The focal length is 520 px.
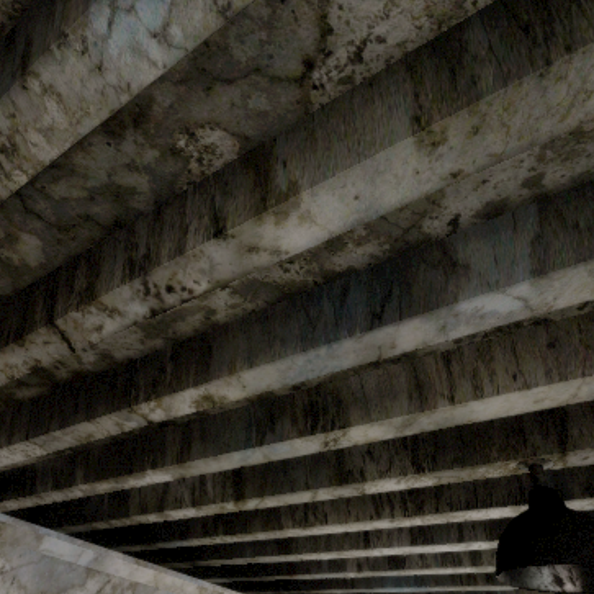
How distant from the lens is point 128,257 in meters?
1.35

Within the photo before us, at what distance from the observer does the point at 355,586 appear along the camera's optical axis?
4.39m

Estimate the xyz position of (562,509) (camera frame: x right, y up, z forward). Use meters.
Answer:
(0.86, -0.71, 2.01)

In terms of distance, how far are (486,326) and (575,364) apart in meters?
0.39

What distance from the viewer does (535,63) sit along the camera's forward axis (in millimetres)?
896

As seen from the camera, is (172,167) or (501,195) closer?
(172,167)

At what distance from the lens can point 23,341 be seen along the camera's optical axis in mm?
1564

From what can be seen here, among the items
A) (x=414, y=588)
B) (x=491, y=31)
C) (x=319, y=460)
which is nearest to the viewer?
(x=491, y=31)

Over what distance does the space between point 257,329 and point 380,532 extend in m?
2.21

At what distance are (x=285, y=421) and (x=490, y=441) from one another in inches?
31.1

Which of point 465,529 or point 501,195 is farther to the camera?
point 465,529

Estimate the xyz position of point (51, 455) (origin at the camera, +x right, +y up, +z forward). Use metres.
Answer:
(-1.41, -0.90, 2.85)

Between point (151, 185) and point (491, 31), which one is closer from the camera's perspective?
point (491, 31)

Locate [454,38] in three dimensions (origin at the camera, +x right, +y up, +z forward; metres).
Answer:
(0.28, 0.47, 0.98)

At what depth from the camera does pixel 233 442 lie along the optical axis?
225cm

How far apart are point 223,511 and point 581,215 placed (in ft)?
7.80

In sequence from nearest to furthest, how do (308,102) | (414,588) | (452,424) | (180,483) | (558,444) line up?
1. (308,102)
2. (452,424)
3. (558,444)
4. (180,483)
5. (414,588)

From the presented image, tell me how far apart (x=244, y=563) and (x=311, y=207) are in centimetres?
358

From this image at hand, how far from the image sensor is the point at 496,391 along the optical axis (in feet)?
5.85

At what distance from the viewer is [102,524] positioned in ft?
10.9

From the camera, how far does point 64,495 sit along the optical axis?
286cm

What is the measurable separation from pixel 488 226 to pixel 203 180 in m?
0.72

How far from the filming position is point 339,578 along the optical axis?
176 inches
